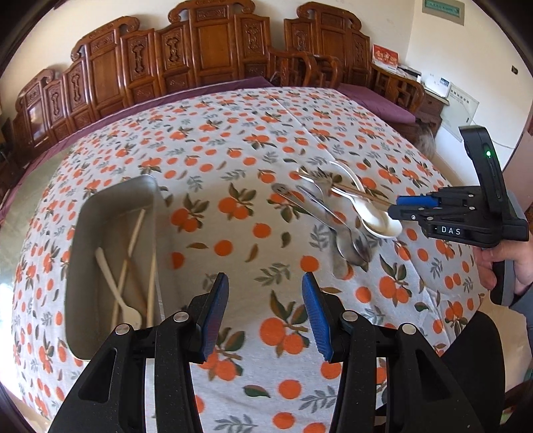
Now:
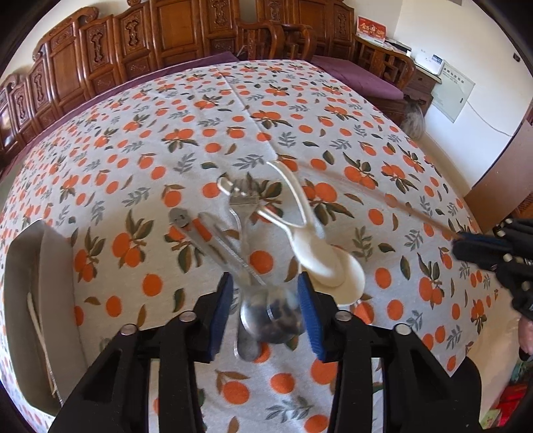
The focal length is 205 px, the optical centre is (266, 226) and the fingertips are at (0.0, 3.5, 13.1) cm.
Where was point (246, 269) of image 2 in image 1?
[338, 219]
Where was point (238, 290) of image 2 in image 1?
[328, 233]
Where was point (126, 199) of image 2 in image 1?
[224, 176]
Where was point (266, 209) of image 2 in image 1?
[336, 188]
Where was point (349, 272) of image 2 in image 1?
[390, 226]
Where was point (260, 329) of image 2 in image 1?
[347, 254]
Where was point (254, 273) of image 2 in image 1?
[342, 222]
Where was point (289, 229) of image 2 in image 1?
[353, 200]
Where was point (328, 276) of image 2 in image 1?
[381, 224]
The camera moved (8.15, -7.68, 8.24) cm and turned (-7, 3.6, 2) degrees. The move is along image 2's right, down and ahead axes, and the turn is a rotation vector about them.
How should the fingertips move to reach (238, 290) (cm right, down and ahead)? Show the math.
Match in image 1: (328, 233)
Lens distortion: small
With the camera's turn undone = (328, 233) rotated by (7, -3.6, -2) degrees = (314, 206)
Disparity in y = 206 - 290 = -84 px
Pixels from centre = 206 - 226 = -20 px
Depth = (focal length * move down - pixels from centre * move ahead) / disparity = (205 * (-7.68) - (-20) * 8.24) / (-84) = (-1574.4 - (-164.8)) / (-84) = -1409.6 / (-84) = 16.8 cm
Right of the camera ~ -2.4 cm
Down from the camera ~ 5.5 cm
Offset = (right, down, depth) - fingertips = (-2.4, 5.5, 16.8) - (0.0, 3.5, 13.1) = (-2.4, 2.0, 3.7) cm
Between the fingers? no
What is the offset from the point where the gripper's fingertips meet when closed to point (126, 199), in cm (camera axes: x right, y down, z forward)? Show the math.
Match in image 1: (224, 176)
Lens distortion: too large to triangulate
Depth by eye ~ 19.9 cm
Right of the camera ~ -16.4 cm
Down from the camera ~ -3.2 cm
Offset = (right, down, depth) - fingertips = (-16.4, -3.2, 19.9) - (0.0, 3.5, 13.1) = (-16.4, -6.7, 6.8) cm
Between the fingers? no
